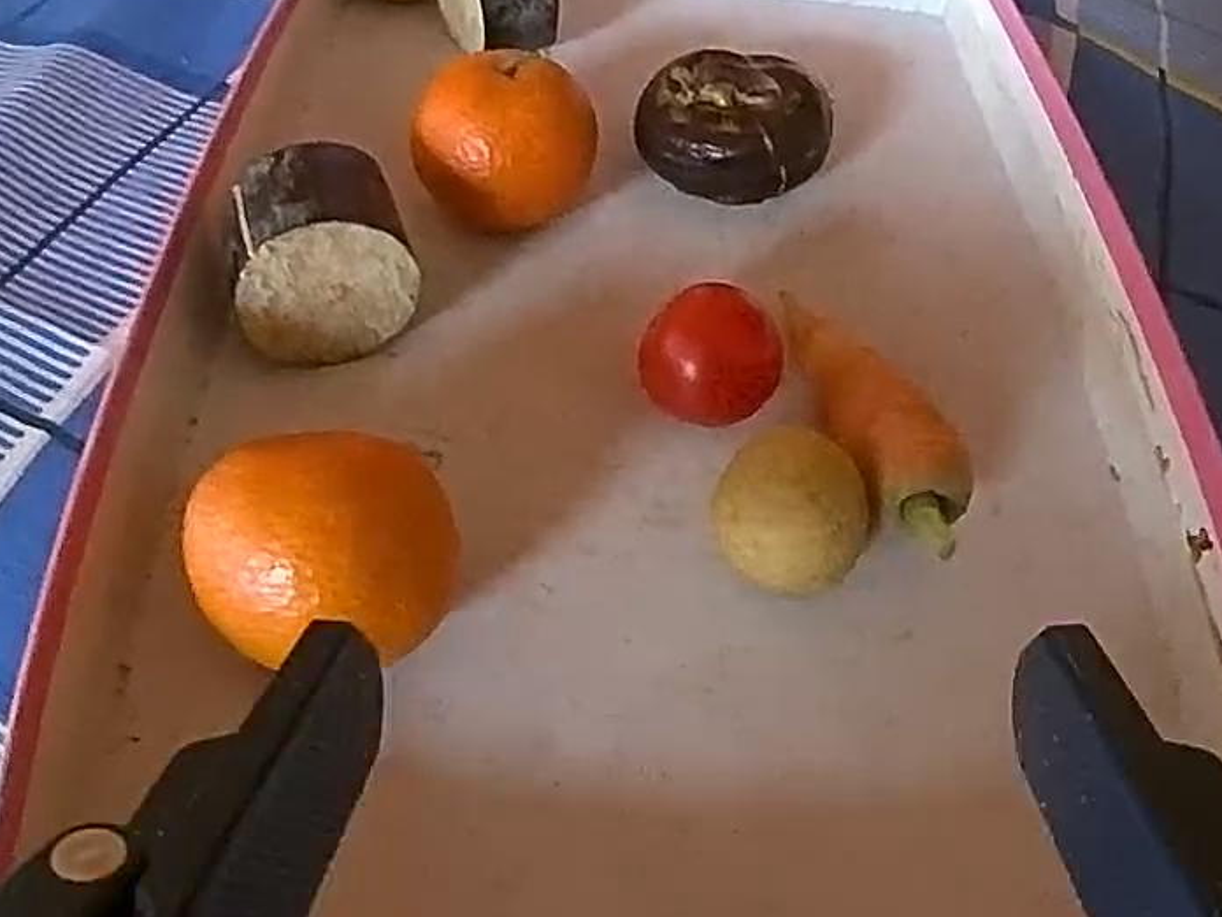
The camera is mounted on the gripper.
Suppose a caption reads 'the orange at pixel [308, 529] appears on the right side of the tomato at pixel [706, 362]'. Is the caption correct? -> no
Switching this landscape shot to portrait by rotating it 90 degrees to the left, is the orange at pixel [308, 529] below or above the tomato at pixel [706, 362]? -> below
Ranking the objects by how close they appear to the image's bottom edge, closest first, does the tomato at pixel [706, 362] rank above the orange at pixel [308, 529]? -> no
